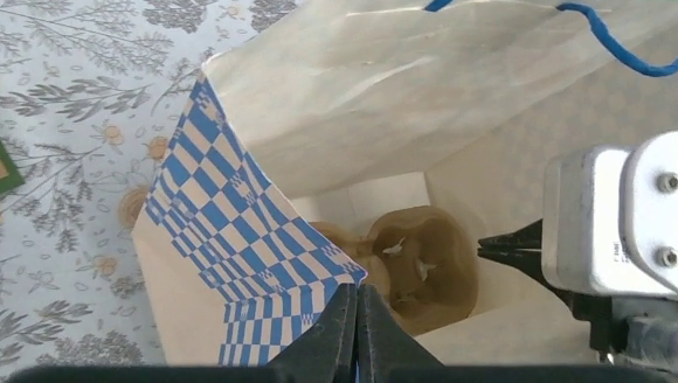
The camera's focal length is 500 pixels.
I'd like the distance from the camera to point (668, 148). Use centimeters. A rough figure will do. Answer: 13 centimeters
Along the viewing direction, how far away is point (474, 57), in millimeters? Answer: 272 millimeters
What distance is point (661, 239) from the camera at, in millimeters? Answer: 126 millimeters
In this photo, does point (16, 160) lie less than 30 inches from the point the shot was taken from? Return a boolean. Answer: True
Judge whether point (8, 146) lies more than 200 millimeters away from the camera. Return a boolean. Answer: True
